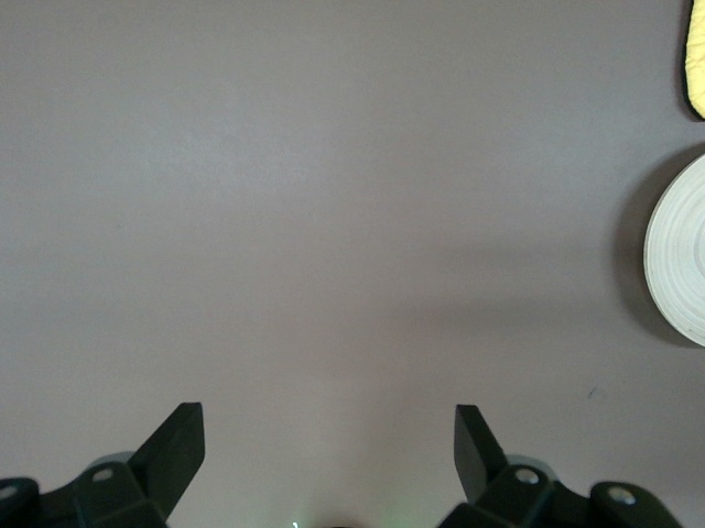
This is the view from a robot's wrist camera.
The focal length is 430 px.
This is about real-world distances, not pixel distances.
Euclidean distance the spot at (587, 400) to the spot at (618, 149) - 375 mm
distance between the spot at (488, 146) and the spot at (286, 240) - 312 mm
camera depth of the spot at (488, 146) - 590 mm
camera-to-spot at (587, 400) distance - 650 mm
